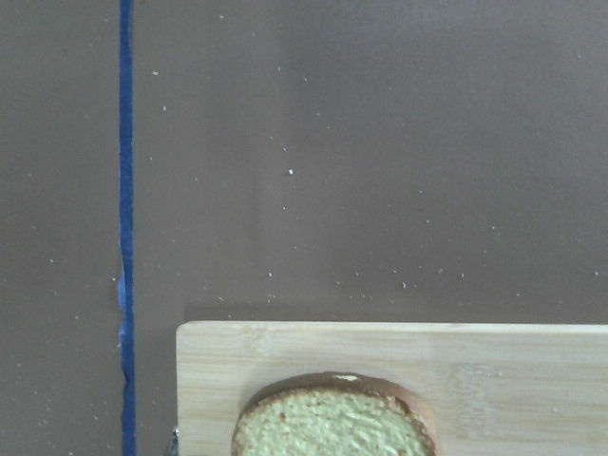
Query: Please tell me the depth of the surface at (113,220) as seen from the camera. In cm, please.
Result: About 28.6 centimetres from the camera.
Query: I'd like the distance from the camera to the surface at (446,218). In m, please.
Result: That's 0.242 metres.
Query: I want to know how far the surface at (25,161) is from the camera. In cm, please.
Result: The surface at (25,161) sits about 30.1 centimetres away.
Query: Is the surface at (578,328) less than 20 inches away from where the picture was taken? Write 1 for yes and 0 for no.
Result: 1
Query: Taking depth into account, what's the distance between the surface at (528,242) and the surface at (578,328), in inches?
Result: About 1.9 inches, straight-line.
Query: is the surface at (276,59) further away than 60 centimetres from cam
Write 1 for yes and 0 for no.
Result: 0
